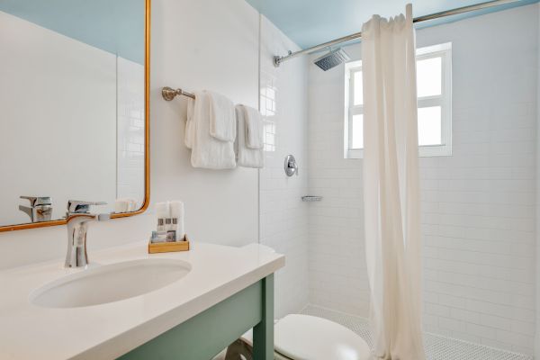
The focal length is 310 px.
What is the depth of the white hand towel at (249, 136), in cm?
168.1
